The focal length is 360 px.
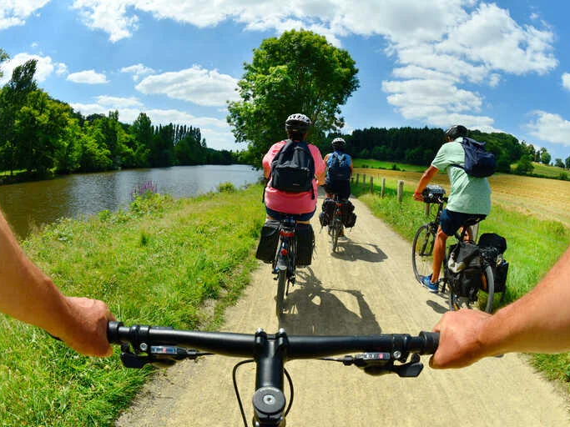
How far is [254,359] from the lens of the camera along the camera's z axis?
1.20m

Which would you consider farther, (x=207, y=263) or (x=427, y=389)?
(x=207, y=263)

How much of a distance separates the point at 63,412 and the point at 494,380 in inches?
148

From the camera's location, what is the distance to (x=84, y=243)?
27.6 ft

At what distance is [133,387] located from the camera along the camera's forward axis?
3.07m

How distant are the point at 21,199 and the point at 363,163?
180 feet

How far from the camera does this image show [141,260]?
6213 millimetres

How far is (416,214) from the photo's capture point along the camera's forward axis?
1122 centimetres

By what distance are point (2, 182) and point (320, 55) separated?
109ft

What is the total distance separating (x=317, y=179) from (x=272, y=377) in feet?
13.2

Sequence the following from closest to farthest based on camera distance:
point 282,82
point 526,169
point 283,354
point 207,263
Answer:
1. point 283,354
2. point 207,263
3. point 282,82
4. point 526,169

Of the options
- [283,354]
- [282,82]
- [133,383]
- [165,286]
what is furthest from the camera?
[282,82]

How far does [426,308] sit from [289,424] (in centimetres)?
292

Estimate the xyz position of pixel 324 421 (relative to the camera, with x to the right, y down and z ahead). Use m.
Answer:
(0.32, 1.71, 2.96)

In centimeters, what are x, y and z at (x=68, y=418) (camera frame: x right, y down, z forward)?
(-158, 150, 264)

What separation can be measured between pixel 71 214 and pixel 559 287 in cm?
2321

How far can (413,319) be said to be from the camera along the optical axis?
472 centimetres

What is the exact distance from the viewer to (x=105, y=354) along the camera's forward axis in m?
1.19

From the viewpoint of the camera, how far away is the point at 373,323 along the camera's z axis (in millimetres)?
4658

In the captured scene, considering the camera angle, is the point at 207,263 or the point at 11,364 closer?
the point at 11,364

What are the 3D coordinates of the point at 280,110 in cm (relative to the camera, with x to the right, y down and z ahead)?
(-30, -735, 2573)

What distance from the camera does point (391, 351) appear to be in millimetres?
1278

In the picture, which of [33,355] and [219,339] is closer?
[219,339]
